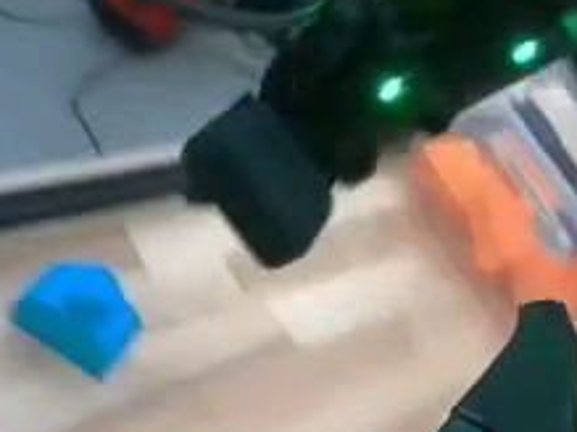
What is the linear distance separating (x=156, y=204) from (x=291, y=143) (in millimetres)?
297

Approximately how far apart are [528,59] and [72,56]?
1628 mm

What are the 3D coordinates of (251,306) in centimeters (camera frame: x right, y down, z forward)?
(-2.2, 6.3, 61.8)

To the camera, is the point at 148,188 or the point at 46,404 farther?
the point at 148,188

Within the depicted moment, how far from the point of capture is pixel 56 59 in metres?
1.84

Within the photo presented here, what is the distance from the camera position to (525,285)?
689 mm

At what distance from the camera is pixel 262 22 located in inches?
14.51

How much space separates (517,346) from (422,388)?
561 mm

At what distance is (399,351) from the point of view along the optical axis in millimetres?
644

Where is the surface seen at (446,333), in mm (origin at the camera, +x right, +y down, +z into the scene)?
(125, 93, 673)

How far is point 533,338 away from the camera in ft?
0.29

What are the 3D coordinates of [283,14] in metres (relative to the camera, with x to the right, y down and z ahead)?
(-0.001, -0.083, 0.363)

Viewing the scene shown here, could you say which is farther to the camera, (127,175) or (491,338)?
(491,338)

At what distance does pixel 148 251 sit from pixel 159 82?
1.35m

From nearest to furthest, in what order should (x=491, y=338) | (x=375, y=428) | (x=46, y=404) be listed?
(x=46, y=404), (x=375, y=428), (x=491, y=338)

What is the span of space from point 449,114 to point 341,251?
1.054ft

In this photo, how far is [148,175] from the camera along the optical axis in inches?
25.04

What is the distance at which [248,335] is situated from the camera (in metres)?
0.60

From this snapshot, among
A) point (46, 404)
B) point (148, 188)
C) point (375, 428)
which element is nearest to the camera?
point (46, 404)

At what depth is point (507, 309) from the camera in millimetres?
706

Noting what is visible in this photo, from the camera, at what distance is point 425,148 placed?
745mm

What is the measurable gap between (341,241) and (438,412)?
15.5 centimetres
